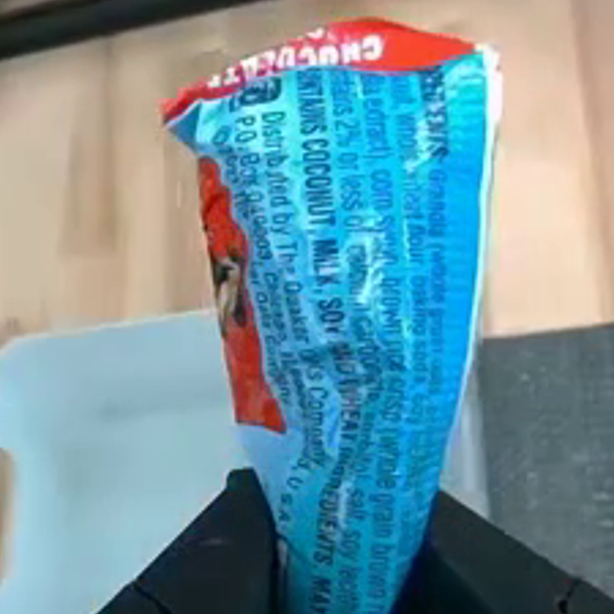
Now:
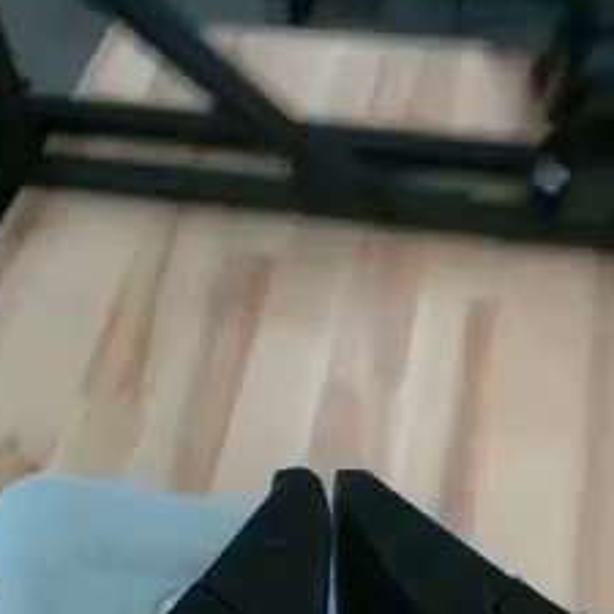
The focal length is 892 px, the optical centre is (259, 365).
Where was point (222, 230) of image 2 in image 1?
[158, 46]
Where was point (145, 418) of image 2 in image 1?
[131, 260]
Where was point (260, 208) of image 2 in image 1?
[190, 7]
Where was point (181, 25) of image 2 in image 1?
out of view
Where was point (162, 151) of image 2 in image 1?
out of view
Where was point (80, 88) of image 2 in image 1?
out of view
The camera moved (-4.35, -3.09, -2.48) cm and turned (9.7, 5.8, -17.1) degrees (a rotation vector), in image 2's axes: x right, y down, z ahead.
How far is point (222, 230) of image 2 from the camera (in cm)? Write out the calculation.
In image 1: (158, 46)
Lens distortion: small
Without the rotation = (158, 46) rotated by (-9.7, -5.8, 17.1) degrees = (147, 176)
Disparity in x = 147 − 222 = -75 px
Pixels from centre = 147 − 259 = -112 px
Depth = (focal length × move right − pixels from centre × move ahead) ÷ disparity = (892 × (-4.35) − (-112) × (-2.48)) ÷ (-75) = (-3880.2 − 277.76) ÷ (-75) = -4157.96 ÷ (-75) = 55.4 cm
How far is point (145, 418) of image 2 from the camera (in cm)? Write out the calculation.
In image 1: (131, 260)
Lens distortion: small
Without the rotation = (131, 260) rotated by (-9.7, -5.8, 17.1) degrees = (55, 362)
Disparity in x = 55 − 145 = -90 px
Pixels from centre = 55 − 259 = -204 px
Depth = (focal length × move right − pixels from centre × move ahead) ÷ disparity = (892 × (-4.35) − (-204) × (-2.48)) ÷ (-90) = (-3880.2 − 505.92) ÷ (-90) = -4386.12 ÷ (-90) = 48.7 cm
